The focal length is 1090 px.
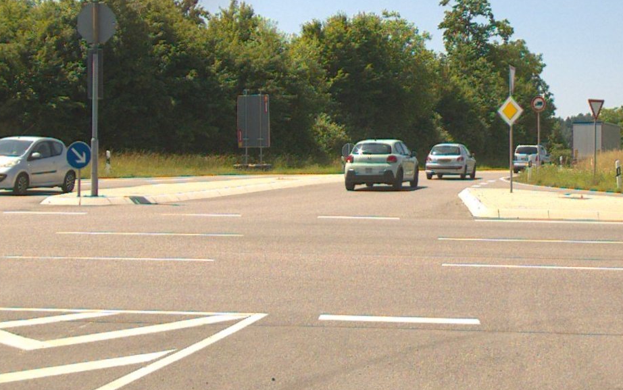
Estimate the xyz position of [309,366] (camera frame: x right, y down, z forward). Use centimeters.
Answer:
(-1, 118, 791)

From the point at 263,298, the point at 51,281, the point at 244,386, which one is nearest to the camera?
the point at 244,386

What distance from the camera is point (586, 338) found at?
30.2 feet

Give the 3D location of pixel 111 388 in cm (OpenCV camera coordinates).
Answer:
(-128, 119, 715)

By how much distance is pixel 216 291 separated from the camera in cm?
1171

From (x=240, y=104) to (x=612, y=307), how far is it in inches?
1994

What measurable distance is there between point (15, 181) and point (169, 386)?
22.1 metres

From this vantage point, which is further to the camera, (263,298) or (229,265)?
(229,265)

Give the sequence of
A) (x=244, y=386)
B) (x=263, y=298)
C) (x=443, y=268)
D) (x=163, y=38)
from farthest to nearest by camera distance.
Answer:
(x=163, y=38) → (x=443, y=268) → (x=263, y=298) → (x=244, y=386)

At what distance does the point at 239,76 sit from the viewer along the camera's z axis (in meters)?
68.6

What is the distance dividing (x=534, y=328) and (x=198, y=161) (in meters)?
47.2

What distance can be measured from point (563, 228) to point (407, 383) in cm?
1280

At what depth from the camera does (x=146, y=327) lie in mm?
9564

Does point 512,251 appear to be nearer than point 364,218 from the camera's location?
Yes

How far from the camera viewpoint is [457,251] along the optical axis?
15887mm

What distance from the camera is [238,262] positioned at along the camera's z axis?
47.0 feet

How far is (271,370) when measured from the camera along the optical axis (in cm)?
781

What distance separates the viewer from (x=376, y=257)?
48.9ft

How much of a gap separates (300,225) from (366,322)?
32.8ft

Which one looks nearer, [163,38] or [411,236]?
[411,236]

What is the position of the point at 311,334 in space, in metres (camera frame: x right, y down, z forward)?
(0.00, 1.13, 9.27)

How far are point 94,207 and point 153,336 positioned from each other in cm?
1554

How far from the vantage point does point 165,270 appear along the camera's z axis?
13493 mm
